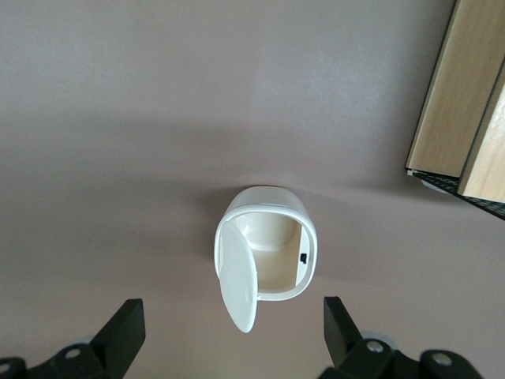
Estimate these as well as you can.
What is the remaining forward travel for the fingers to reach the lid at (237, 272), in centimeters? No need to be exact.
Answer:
20 cm
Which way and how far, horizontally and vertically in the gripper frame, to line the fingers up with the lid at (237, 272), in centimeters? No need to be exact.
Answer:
1 cm to the left / 7 cm down
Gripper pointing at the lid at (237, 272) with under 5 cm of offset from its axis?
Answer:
No
